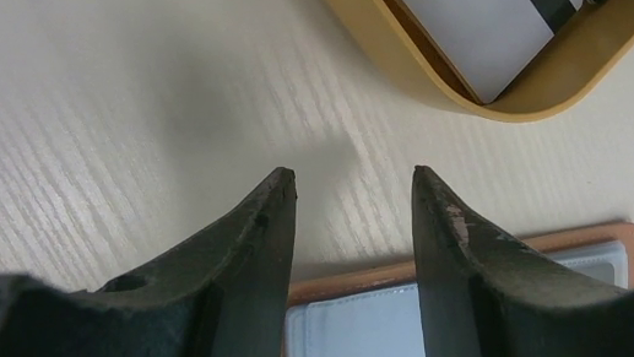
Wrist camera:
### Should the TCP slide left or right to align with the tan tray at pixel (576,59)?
Right

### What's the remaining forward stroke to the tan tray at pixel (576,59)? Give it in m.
0.038 meters

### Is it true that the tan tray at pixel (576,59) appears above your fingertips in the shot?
Yes

